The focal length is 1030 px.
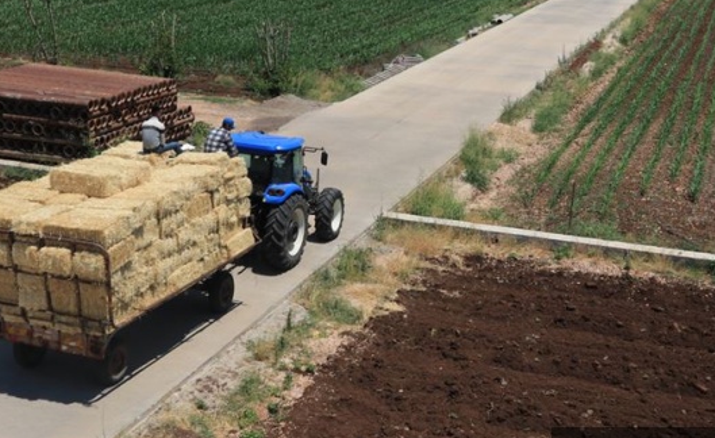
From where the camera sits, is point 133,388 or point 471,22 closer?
point 133,388

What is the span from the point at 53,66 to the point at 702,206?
46.0 feet

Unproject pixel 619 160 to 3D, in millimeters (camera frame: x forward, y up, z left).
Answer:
(21963, 1265, -5643)

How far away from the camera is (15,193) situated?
1233cm

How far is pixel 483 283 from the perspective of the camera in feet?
51.1

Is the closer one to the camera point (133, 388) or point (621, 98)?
point (133, 388)

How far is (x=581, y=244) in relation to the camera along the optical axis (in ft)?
54.9

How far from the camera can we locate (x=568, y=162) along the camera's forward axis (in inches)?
861

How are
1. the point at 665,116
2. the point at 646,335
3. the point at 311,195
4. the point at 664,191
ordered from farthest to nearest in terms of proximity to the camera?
the point at 665,116
the point at 664,191
the point at 311,195
the point at 646,335

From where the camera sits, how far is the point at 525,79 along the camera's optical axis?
31034 mm

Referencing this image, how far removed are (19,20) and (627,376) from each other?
92.6 ft

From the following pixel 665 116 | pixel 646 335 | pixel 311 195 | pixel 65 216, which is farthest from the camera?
pixel 665 116

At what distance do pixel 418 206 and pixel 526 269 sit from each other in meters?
2.99

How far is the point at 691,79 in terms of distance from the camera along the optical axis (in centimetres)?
3095

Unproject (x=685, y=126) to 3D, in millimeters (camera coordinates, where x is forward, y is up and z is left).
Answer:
(24920, 2266, -8036)

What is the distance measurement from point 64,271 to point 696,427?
712 cm

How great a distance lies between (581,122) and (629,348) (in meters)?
12.9

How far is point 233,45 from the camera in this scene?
1269 inches

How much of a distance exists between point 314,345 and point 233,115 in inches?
521

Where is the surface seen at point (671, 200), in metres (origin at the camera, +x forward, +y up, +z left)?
(19.22, 0.34, -5.91)

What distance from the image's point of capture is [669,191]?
1976 cm

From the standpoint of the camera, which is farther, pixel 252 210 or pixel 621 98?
pixel 621 98

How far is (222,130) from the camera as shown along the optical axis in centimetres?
1487
